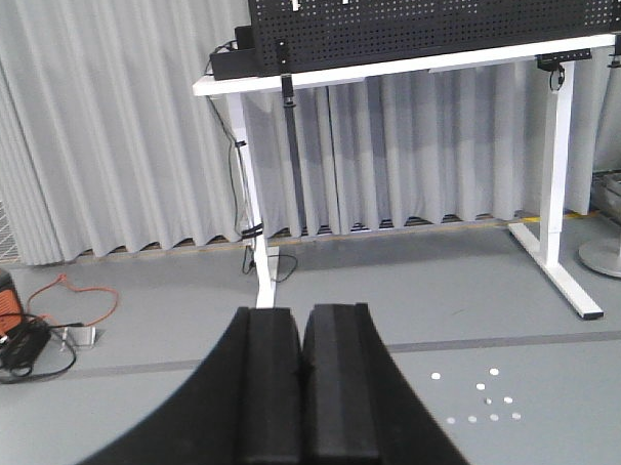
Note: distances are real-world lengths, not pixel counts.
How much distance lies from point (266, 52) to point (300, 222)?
1.038 meters

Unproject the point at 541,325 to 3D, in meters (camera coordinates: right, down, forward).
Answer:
(0.708, 0.284, 1.589)

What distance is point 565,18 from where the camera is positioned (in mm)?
1287

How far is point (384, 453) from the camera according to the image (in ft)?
0.242

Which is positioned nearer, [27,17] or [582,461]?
[582,461]

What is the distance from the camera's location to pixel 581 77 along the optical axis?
1985 mm

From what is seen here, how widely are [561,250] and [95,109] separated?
1939 mm

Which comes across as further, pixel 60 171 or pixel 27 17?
pixel 60 171

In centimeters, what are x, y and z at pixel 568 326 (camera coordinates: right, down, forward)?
(77.9, 28.3, 157.0)

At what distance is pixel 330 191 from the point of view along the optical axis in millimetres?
2172

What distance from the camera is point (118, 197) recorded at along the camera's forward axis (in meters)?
2.203

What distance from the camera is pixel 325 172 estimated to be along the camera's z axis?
7.023ft

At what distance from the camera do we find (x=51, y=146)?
215.2 centimetres

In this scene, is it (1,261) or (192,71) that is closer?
(192,71)

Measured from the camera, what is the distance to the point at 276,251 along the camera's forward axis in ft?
7.165

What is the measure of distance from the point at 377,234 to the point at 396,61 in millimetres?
1047

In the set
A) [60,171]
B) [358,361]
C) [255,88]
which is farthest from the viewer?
[60,171]

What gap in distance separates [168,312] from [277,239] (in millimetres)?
626

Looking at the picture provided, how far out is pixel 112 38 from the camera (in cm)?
191.2

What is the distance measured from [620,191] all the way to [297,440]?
2310 millimetres

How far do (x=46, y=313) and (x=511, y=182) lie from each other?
1952 millimetres

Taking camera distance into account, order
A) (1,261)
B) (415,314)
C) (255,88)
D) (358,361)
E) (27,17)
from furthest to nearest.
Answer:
(1,261)
(27,17)
(415,314)
(255,88)
(358,361)

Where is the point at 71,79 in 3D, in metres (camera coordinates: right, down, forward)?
(-0.982, -0.630, 2.044)
